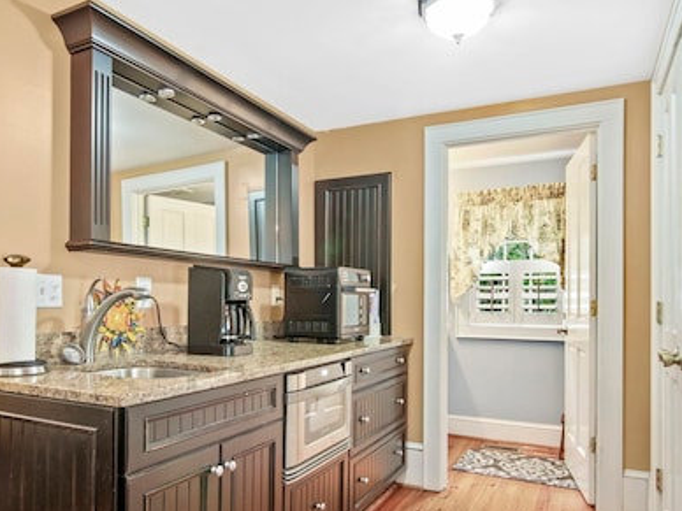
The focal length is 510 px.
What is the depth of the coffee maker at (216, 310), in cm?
213.3
